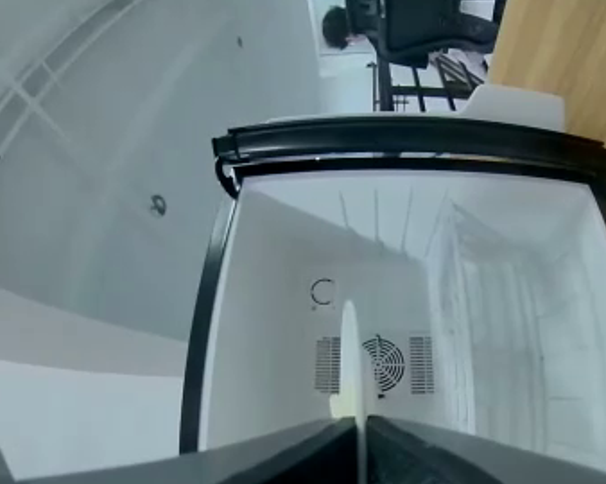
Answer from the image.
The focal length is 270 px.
Compute the depth of pixel 126,332 in camera coordinates. In millimeters, please. No need to be exact. 1083
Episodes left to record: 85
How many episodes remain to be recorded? 85 episodes
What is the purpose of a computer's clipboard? The clipboard temporarily stores copied or cut data so that it can be pasted elsewhere.
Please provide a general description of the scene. The view looks into an open, white-lined compartment with a dark rim, which has vents and a round grille on its inner surface. Pale surfaces lie to the left, while dark furniture and a wood-toned surface are visible near the top. Dark parts, apparently belonging to the gripper, extend in from the bottom edge.
If I'm looking through this camera, how far away is the fan grille @ 380,363 in millimeters? No need to be exact. 355
What distance is pixel 407,178 from the camera at in millimeters? No need to be exact. 270
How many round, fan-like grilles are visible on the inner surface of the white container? There is one round, fan-like grille visible.
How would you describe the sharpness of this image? The image is somewhat soft, with fine details appearing slightly blurred.
need distance pixel 214,285 to pixel 574,235
In millimeters, please. No need to be exact. 418
